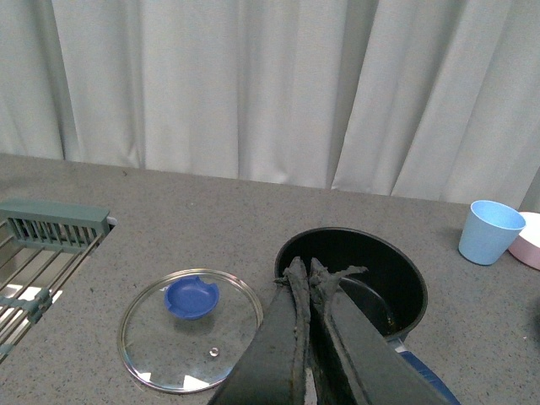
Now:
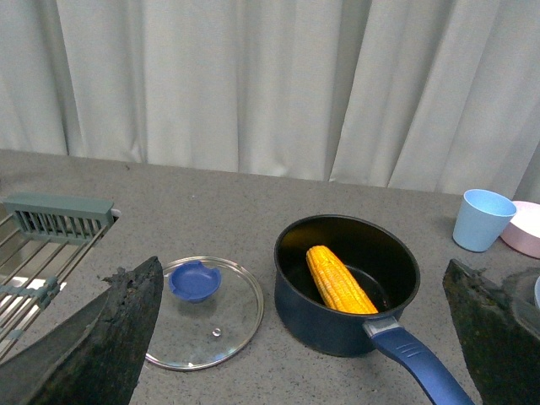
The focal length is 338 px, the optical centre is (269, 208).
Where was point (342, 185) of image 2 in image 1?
[345, 192]
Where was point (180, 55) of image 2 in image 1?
[179, 59]
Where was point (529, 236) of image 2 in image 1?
[537, 249]
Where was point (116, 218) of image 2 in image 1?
[111, 226]
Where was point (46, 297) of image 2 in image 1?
[37, 311]
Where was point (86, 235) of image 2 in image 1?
[81, 243]
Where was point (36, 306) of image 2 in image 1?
[27, 320]
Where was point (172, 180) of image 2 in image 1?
[170, 187]
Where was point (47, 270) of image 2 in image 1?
[42, 278]
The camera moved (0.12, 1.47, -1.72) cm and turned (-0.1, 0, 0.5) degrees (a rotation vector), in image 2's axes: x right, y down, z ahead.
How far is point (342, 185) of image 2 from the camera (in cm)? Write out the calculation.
Match in image 1: (345, 192)
Lens distortion: small
Corrected for the turn = (345, 192) rotated by (0.1, 0, -0.5) degrees = (345, 191)
Disparity in y = 191 - 185 = 6 px, too small to triangulate
Depth by eye ≈ 71.7 cm
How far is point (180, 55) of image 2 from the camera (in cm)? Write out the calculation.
Match in image 1: (179, 59)
Lens distortion: small
Corrected for the turn = (179, 59) rotated by (0.1, 0, -0.5) degrees = (178, 59)
Disparity in y = 59 - 55 = 4 px, too small to triangulate
Depth by eye ≈ 60.6 cm
